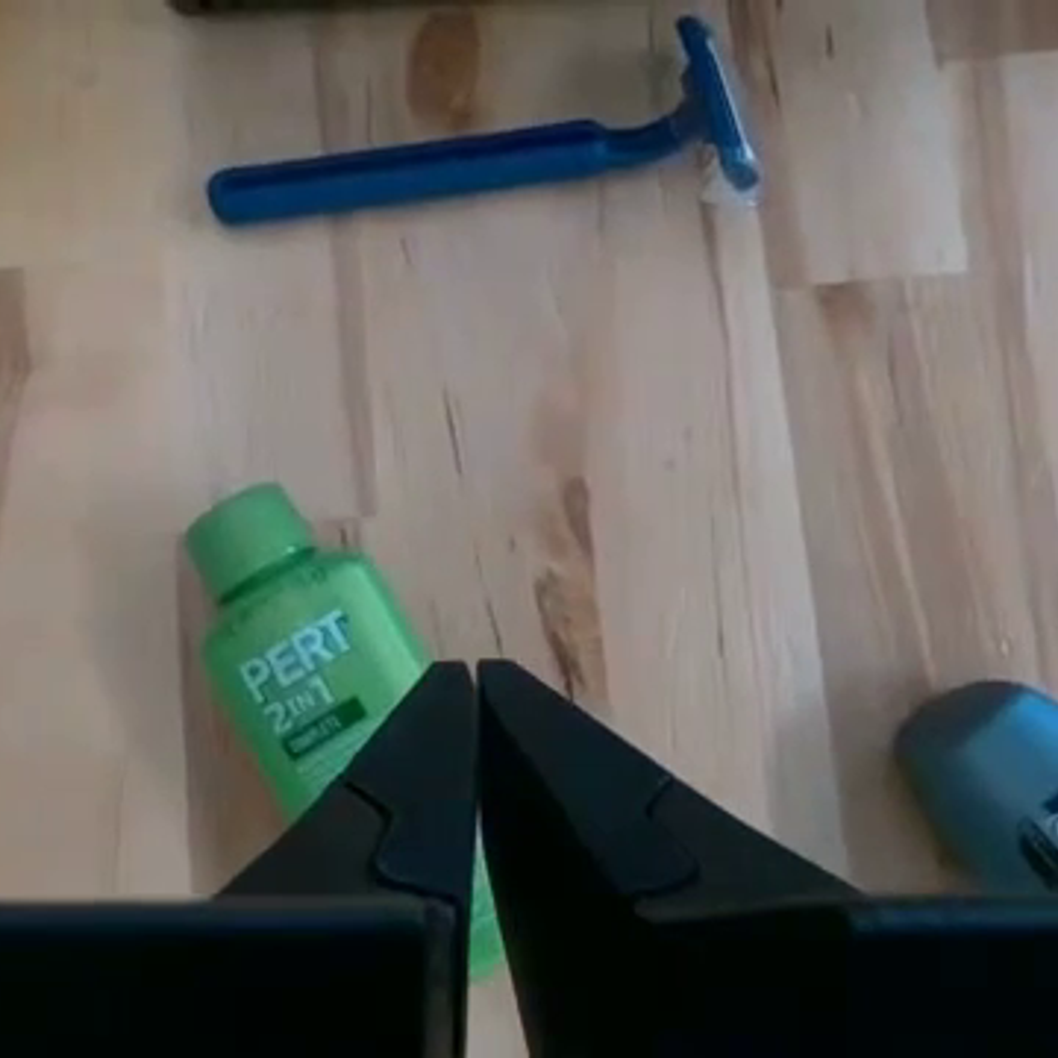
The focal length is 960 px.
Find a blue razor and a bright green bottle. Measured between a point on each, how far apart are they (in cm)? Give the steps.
Blue razor: at (462, 163), depth ≈ 20.2 cm
Bright green bottle: at (304, 683), depth ≈ 17.1 cm
Difference across the image ≈ 11.0 cm
Depth difference = 20.2 - 17.1 = 3.1 cm
Total distance = √(difference across the image² + depth difference²) = √(11.0² + 3.1²) = 11.4 cm
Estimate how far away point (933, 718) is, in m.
0.184
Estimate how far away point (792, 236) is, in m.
0.205
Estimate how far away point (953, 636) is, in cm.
19.3
